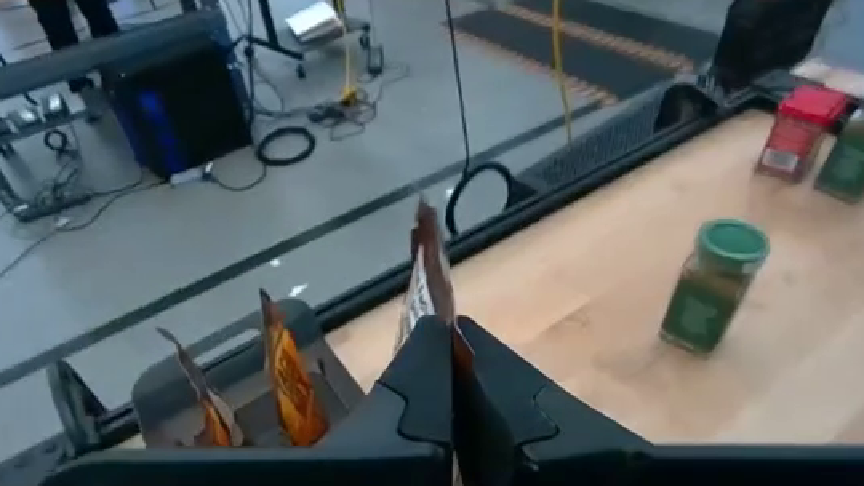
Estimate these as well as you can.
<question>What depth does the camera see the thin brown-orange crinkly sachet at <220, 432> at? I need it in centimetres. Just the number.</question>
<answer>32.0</answer>
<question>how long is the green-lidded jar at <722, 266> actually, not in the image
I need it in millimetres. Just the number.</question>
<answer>109</answer>
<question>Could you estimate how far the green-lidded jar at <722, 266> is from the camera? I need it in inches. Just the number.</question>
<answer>13.9</answer>
